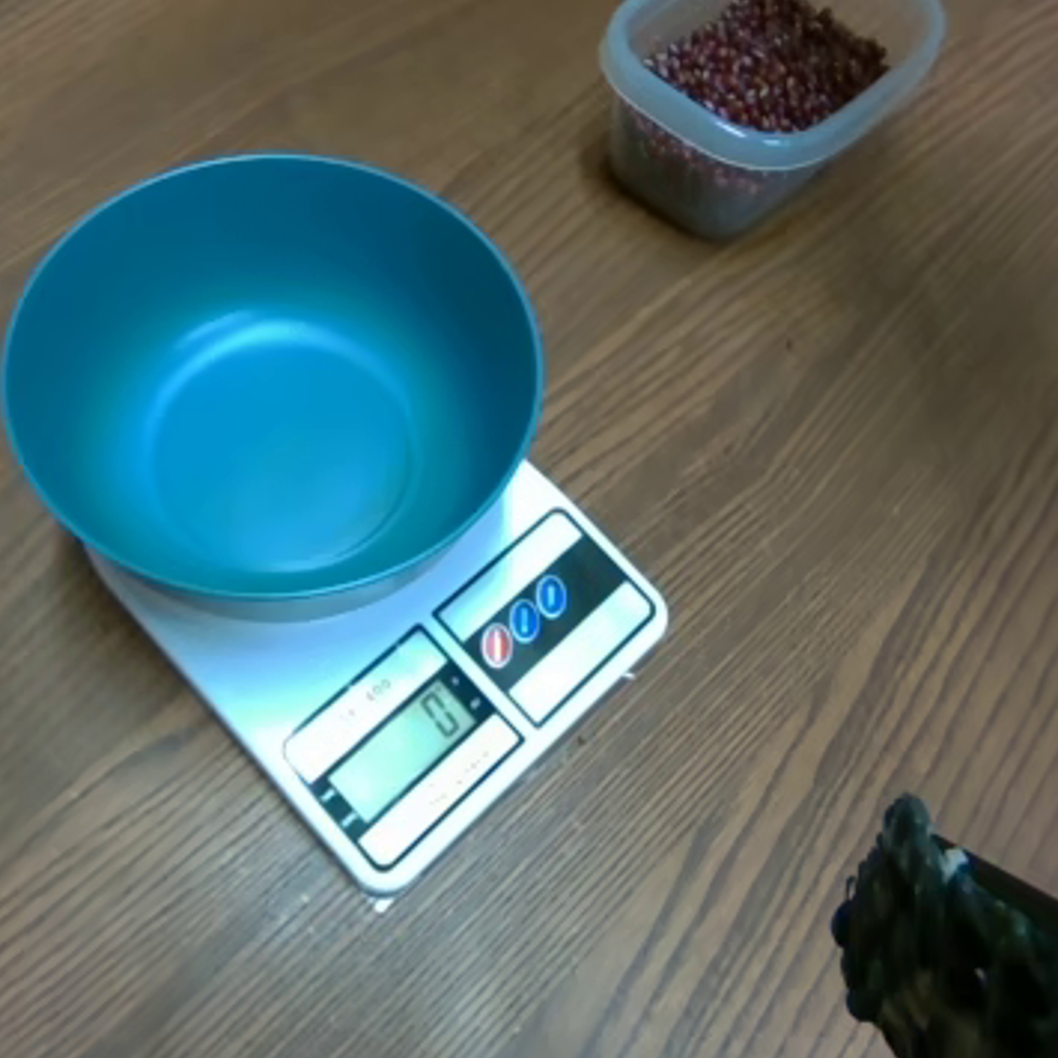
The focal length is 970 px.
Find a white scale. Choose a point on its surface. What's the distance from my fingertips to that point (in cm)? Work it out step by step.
Where the fingertips would meet: pixel (399, 869), depth: about 9.5 cm
White scale: pixel (394, 704), depth: about 33.8 cm
Ahead = object depth - fingertip depth = 33.8 - 9.5 = 24.3 cm
Right of the fingertips: about -0.4 cm
Down from the fingertips: about 2.8 cm
Total distance = sqrt(ahead^2 + right^2 + down^2) = sqrt(24.3^2 + (-0.4)^2 + 2.8^2) = 24.5 cm
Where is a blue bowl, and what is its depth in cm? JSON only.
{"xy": [275, 359], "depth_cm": 37.4}
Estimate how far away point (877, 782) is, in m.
0.356
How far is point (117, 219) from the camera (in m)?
0.325
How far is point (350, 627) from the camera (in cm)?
34.7
